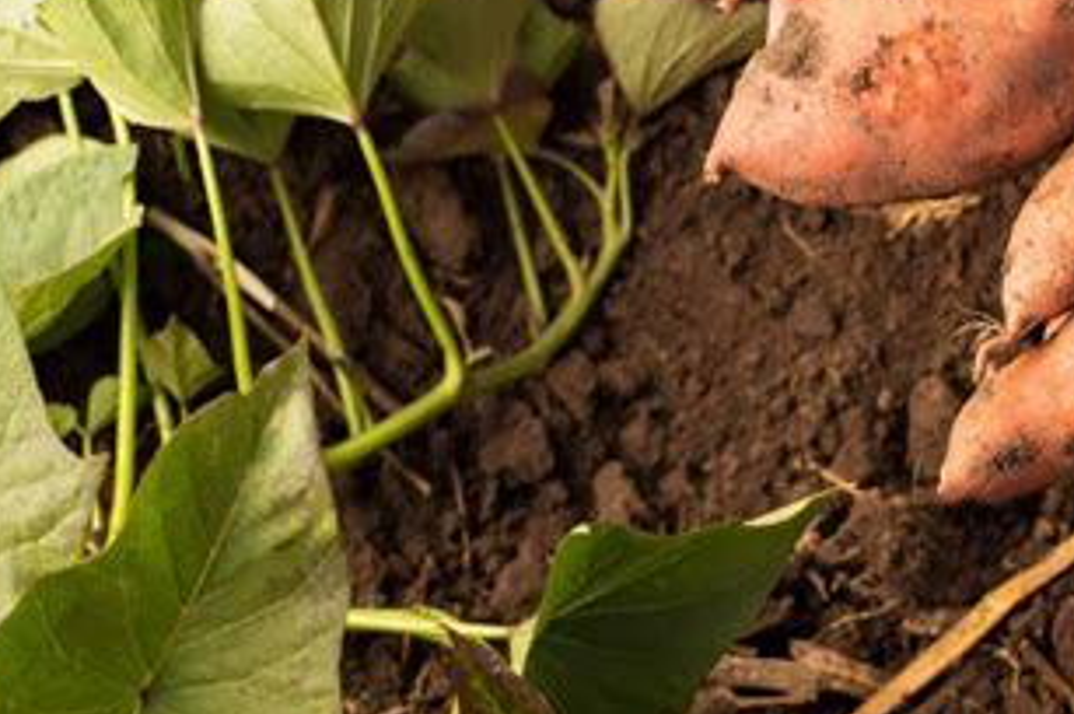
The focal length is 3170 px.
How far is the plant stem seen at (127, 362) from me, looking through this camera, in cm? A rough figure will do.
around 87 cm

